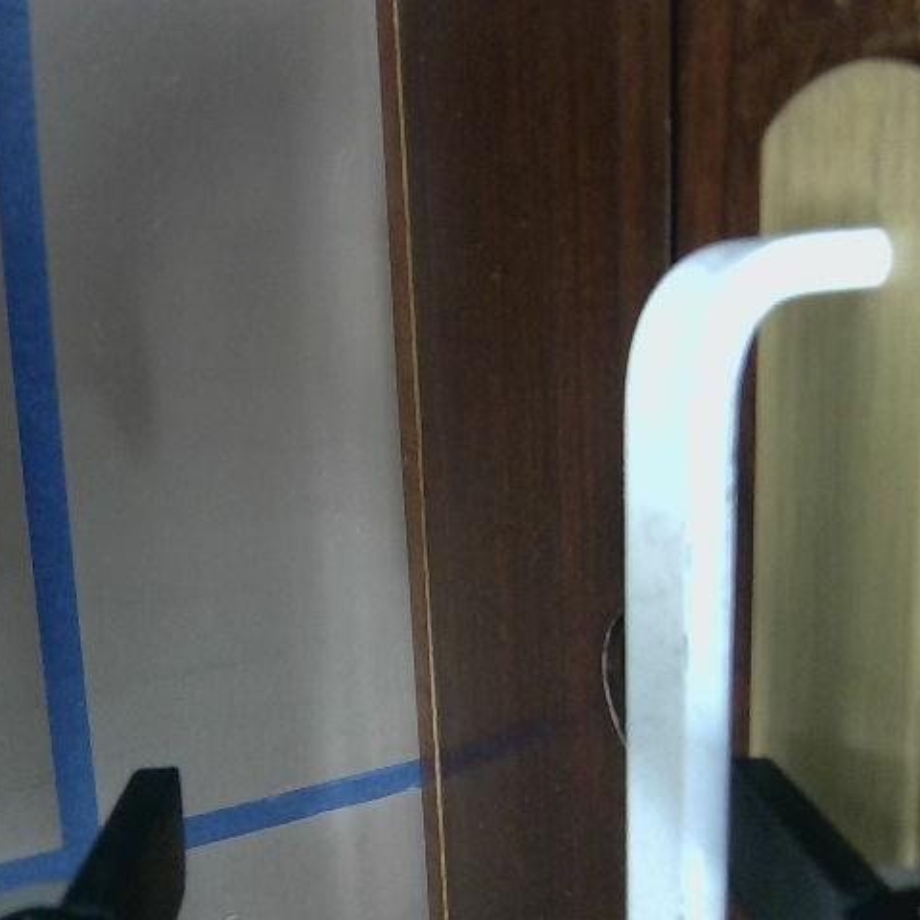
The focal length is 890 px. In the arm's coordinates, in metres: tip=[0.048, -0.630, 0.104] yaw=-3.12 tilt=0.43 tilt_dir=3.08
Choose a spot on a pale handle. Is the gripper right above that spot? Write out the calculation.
Pale handle: at (679, 574)
Where the gripper would land: (266, 613)
Error right in the image ≈ 0.007 m
Error up in the image ≈ 0.050 m
Image right, in the arm's axes = (cos(yaw), sin(yaw)) = (cos(-3.12), sin(-3.12)) = (-1.000, -0.022)
Image up, in the arm's axes = (-sin(yaw), cos(yaw)) = (0.022, -1.000)
Move = error right × image right + error up × image up = 0.007 × (-1.000, -0.022) + 0.050 × (0.022, -1.000) = (-0.006, -0.050) m
Target = tip + move = (0.048, -0.630) + (-0.006, -0.050) = (0.042, -0.680) m
Length of the move = √((-0.006)² + (-0.050)²) = 0.050 m
Lined up (within 0.02 m)? 0.050 ≥ 0.02, so no
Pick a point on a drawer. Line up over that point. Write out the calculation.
Drawer: at (713, 154)
Where the gripper would land: (266, 613)
Error right in the image ≈ 0.039 m
Error up in the image ≈ 0.107 m
Image right, in the arm's axes = (cos(yaw), sin(yaw)) = (cos(-3.12), sin(-3.12)) = (-1.000, -0.022)
Image up, in the arm's axes = (-sin(yaw), cos(yaw)) = (0.022, -1.000)
Move = error right × image right + error up × image up = 0.039 × (-1.000, -0.022) + 0.107 × (0.022, -1.000) = (-0.037, -0.108) m
Target = tip + move = (0.048, -0.630) + (-0.037, -0.108) = (0.011, -0.738) m
Length of the move = √((-0.037)² + (-0.108)²) = 0.114 m
Lined up already (within 0.02 m)? 0.114 ≥ 0.02, so no
